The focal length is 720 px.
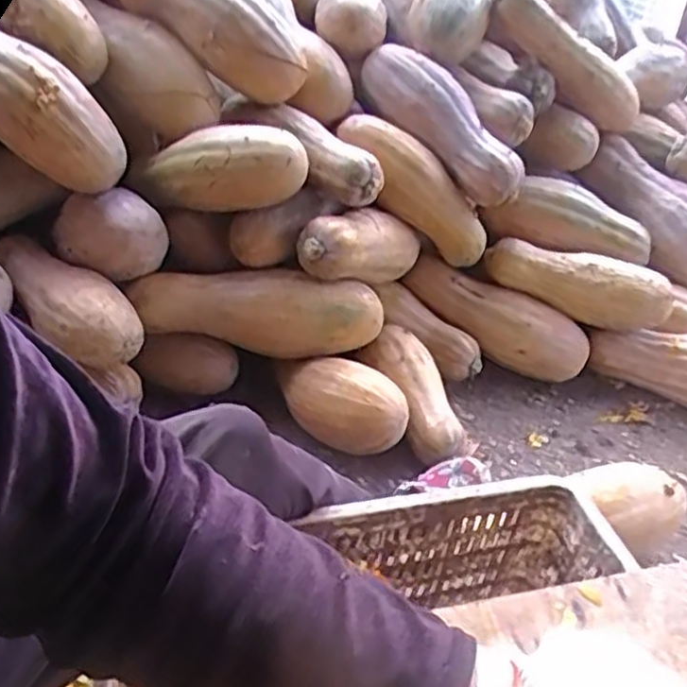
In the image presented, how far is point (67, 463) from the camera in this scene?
0.29 meters

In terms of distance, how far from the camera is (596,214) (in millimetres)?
1293

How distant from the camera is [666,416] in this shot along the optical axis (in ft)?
4.25

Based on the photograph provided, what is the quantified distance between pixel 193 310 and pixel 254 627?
2.756 ft

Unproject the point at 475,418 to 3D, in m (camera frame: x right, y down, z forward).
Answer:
(0.224, 0.127, 1.231)

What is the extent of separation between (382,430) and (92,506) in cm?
73.5

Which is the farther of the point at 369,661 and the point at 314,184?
the point at 314,184

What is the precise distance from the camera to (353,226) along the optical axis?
1.07 meters

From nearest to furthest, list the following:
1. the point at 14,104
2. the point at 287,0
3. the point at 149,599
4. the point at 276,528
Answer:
1. the point at 149,599
2. the point at 276,528
3. the point at 14,104
4. the point at 287,0

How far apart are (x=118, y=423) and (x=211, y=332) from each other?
80.8 cm

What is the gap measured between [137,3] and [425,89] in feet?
1.47

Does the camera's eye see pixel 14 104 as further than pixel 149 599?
Yes

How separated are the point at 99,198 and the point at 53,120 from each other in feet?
0.40

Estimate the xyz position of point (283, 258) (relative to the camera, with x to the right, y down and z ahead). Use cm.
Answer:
(-9.1, -12.9, 110.0)

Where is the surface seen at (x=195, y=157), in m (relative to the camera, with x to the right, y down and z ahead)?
(-0.209, -0.261, 1.019)

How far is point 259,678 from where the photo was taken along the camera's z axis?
0.31 meters

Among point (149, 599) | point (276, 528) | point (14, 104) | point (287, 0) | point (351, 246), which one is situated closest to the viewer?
point (149, 599)

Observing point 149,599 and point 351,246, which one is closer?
point 149,599

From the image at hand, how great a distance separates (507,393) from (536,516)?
18.81 inches

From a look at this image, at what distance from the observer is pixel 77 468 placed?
29.7 cm

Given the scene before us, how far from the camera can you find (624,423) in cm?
126.2

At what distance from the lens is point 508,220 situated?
4.064 ft

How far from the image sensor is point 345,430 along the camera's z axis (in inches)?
40.84
